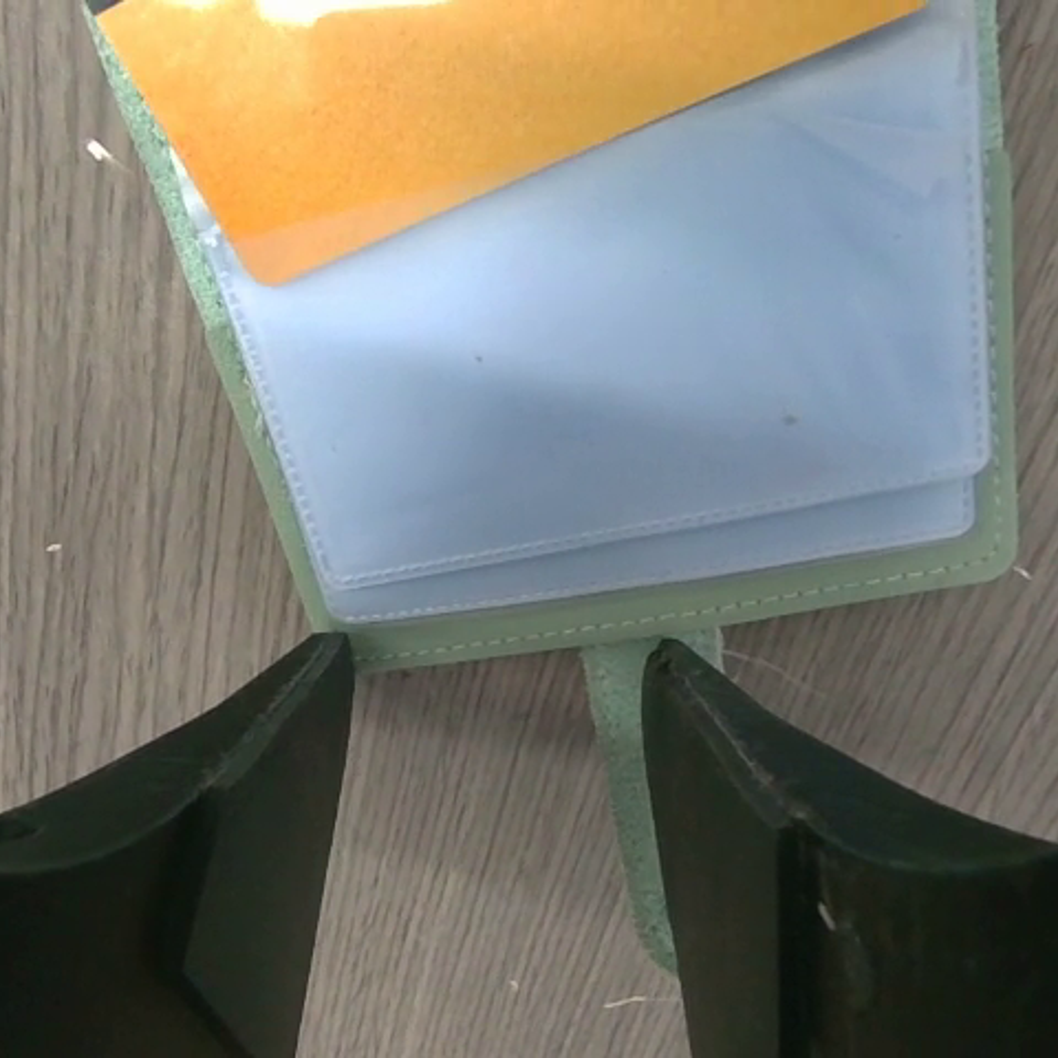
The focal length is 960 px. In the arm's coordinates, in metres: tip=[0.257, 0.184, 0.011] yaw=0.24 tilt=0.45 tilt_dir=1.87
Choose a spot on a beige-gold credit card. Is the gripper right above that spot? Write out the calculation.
Beige-gold credit card: pixel (468, 89)
Spot straight below the gripper: (489, 656)
Error right in the picture: about -0.001 m
Error up in the picture: about 0.080 m
Picture right, in the arm's axes = (cos(yaw), sin(yaw)) = (cos(0.24), sin(0.24)) = (0.971, 0.238)
Picture up, in the arm's axes = (-sin(yaw), cos(yaw)) = (-0.238, 0.971)
Move = error right * picture right + error up * picture up = -0.001 * (0.971, 0.238) + 0.080 * (-0.238, 0.971) = (-0.020, 0.077) m
Target = tip + move = (0.257, 0.184) + (-0.020, 0.077) = (0.237, 0.261) m
Length of the move = sqrt((-0.020)^2 + 0.077^2) = 0.080 m
Lined up (within 0.02 m)? 0.080 >= 0.02, so no
